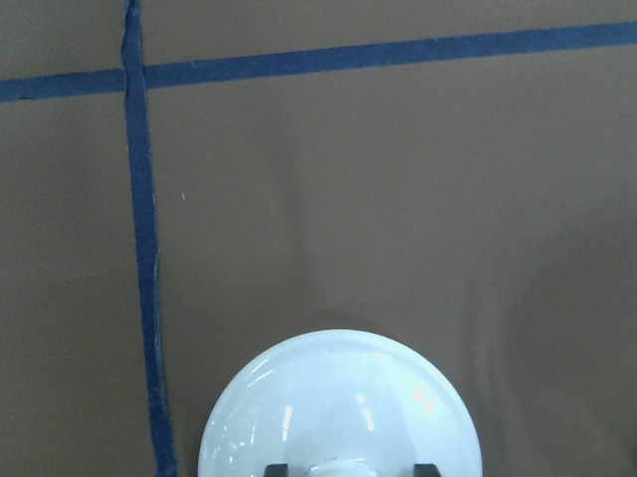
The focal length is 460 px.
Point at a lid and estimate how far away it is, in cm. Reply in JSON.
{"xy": [338, 407], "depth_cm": 18.5}
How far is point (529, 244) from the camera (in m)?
0.193
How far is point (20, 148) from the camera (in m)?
0.197
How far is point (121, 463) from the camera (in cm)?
19.3
